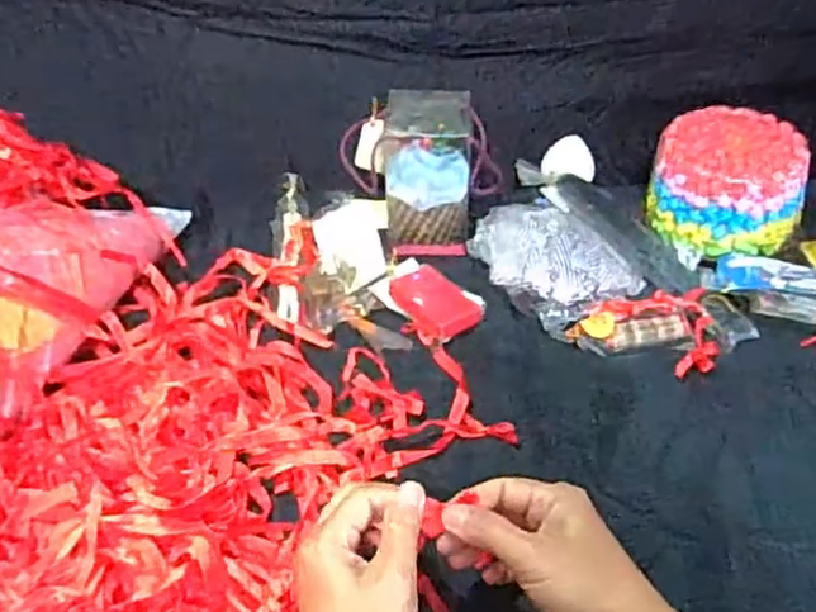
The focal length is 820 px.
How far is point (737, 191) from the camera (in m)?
0.654
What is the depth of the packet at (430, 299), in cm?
63.9
